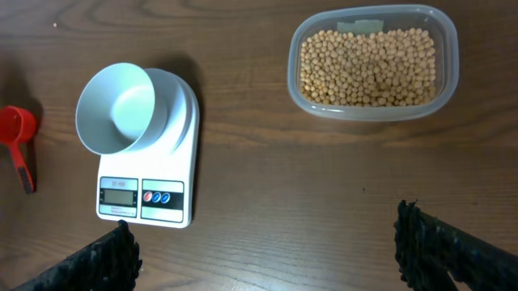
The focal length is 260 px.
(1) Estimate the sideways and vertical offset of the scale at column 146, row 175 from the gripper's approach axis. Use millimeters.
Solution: Left 155 mm / down 120 mm.
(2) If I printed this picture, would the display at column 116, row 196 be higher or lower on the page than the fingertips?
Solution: Higher.
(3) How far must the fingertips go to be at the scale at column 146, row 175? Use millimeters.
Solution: Approx. 311 mm.
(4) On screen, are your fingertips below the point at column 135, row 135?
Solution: Yes.
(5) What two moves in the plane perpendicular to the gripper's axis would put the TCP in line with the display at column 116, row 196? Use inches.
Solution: Left 8.0 in / down 6.1 in.
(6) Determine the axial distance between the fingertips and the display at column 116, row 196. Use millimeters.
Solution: Approx. 238 mm.
